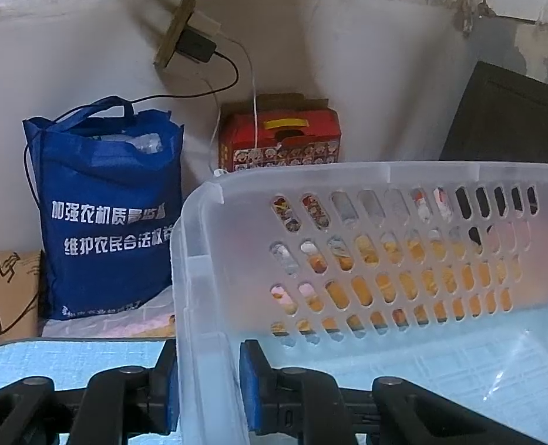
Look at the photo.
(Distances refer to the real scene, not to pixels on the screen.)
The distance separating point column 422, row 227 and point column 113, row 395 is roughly 207 mm.
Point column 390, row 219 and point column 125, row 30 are 653 mm apart.
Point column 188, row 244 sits 168 mm from the camera.
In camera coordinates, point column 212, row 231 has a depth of 194 mm.
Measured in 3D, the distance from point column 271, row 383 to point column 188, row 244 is 80 mm.
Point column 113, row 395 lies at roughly 83 mm from the camera.
